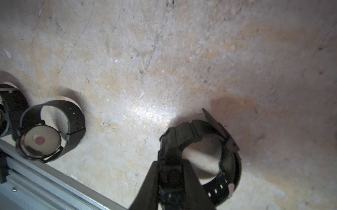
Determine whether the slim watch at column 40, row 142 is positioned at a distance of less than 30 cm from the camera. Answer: yes
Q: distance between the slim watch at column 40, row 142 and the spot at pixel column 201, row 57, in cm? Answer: 21.1 cm
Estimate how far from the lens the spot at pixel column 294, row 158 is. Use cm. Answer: 9.8 cm
